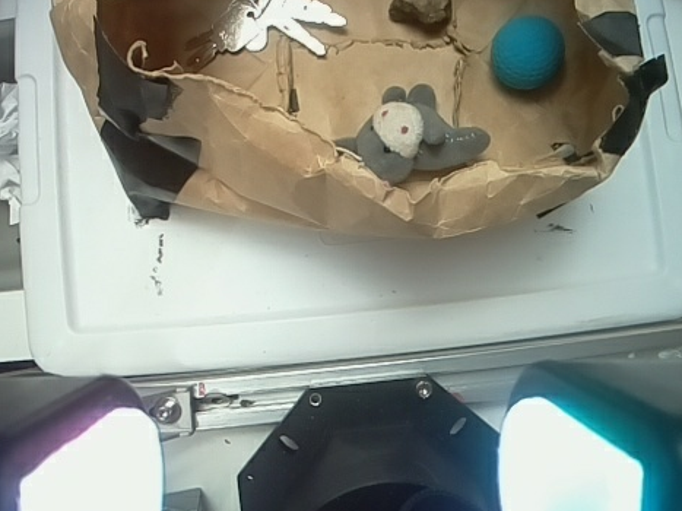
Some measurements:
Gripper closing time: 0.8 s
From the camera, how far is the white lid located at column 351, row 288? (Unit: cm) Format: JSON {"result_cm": 28.7}
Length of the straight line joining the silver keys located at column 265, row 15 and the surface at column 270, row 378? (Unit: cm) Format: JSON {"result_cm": 22.0}
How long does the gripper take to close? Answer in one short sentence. The gripper takes 0.8 s to close.
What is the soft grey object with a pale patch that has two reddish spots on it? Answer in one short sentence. It is a plush toy.
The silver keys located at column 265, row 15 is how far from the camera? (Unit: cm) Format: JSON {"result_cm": 28.6}
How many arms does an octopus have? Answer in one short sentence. An octopus has eight arms.
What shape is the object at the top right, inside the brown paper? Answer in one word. Round
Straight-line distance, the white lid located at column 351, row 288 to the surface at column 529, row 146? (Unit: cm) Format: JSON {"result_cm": 13.5}
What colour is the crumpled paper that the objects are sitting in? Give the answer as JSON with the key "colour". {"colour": "brown"}
